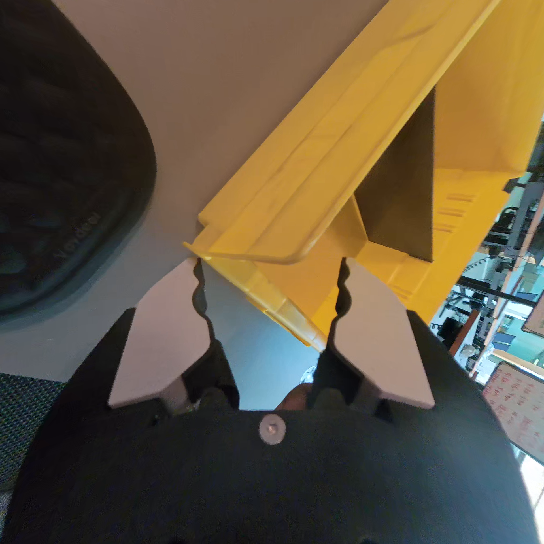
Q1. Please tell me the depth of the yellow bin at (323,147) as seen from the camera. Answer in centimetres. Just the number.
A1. 10.0

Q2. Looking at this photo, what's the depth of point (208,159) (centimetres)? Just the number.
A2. 14.2

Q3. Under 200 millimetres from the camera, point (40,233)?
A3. Yes

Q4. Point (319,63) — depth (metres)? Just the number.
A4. 0.167

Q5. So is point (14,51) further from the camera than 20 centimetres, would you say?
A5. No

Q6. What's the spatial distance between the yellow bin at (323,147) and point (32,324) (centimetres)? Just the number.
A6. 16.7

